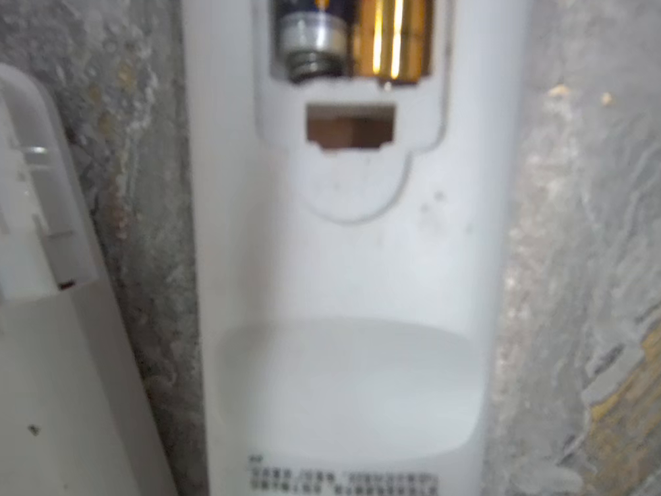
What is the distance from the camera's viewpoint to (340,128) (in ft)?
0.213

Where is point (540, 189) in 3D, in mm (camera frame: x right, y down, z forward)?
(39, -10, 83)

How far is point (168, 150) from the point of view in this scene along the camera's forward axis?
86mm

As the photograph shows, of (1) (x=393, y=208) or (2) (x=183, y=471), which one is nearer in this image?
(1) (x=393, y=208)

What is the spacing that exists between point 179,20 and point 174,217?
0.031 meters

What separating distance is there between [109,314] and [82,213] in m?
0.018

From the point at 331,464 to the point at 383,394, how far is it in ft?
0.046

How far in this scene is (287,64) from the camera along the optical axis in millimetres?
64

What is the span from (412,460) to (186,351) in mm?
51

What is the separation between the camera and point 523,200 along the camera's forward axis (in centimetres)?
8.3

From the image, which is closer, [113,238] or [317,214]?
[317,214]

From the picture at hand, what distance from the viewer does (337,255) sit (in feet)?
0.211

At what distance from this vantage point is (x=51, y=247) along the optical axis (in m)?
0.077

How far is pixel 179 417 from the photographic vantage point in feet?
0.309

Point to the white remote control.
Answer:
[350,387]

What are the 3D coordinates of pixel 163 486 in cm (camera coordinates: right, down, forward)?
(-3.6, 4.8, 9.1)

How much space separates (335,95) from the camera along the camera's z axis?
0.064 m
